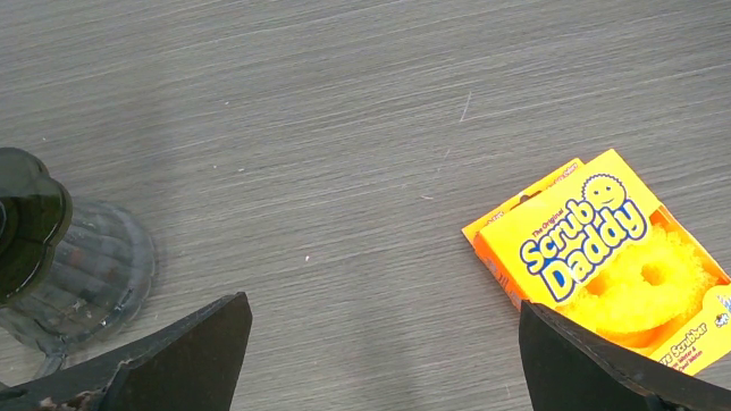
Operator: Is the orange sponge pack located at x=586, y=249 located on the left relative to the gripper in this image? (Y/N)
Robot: N
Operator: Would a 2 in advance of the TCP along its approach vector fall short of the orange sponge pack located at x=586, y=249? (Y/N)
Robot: Y
